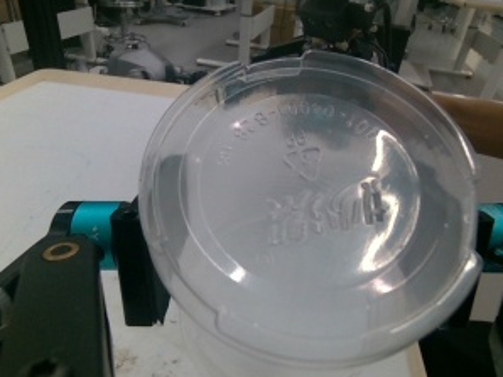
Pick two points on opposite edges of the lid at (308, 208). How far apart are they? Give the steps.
Physical size ~ 7.6 cm
Endpoints: (142, 215), (475, 203)
Apparent size = sqrt((475 - 142)**2 + (215 - 203)**2) = 333 px
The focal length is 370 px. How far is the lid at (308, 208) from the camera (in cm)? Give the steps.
Distance = focal length * physical size / apparent size = 370 * 7.6 / 333 = 8.4 cm
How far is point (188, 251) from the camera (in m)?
0.081
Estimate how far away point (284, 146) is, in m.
0.092
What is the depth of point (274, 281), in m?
0.079
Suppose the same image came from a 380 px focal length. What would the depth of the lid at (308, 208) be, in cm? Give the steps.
Distance = focal length * physical size / apparent size = 380 * 7.6 / 333 = 8.7 cm
